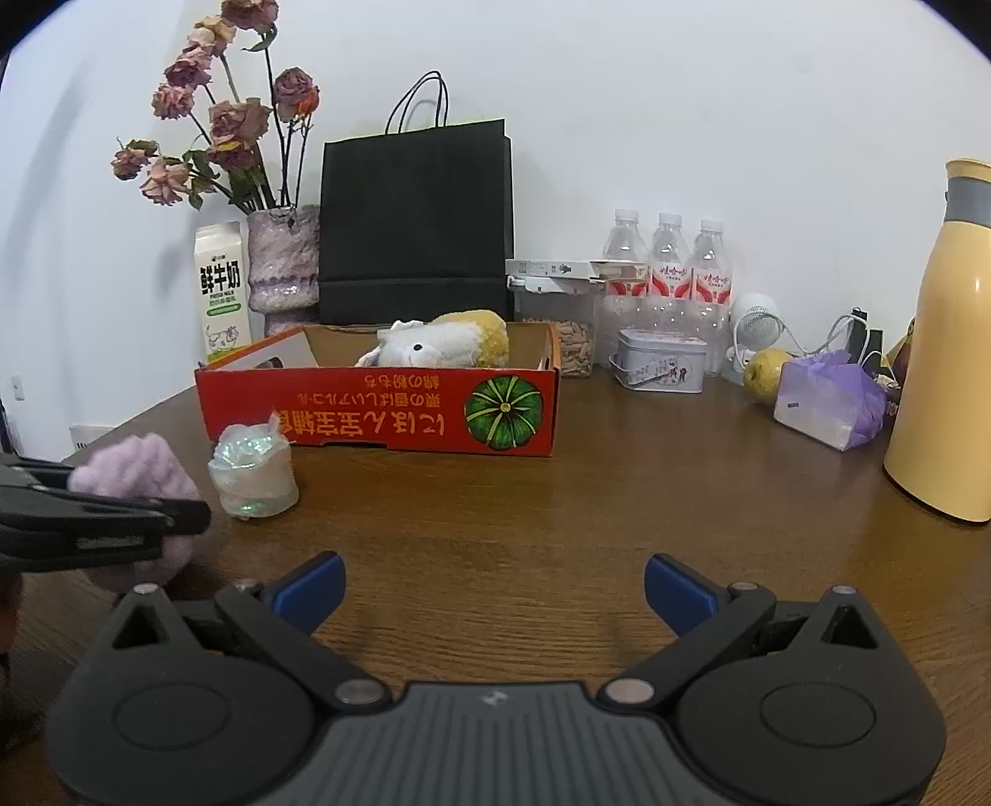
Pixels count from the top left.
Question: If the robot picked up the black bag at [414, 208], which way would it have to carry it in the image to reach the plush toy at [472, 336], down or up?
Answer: down

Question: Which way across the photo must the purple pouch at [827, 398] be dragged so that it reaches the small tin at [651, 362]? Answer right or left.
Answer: left

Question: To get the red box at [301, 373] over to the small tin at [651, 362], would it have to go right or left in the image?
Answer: right

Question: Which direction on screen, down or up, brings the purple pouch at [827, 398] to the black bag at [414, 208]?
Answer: up

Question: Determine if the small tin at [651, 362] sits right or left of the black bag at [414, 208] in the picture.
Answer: right

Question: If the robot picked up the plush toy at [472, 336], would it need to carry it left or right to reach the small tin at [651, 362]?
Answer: right

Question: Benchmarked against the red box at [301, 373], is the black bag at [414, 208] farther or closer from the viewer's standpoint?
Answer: farther

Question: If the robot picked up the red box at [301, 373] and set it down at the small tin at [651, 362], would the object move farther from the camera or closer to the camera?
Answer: farther

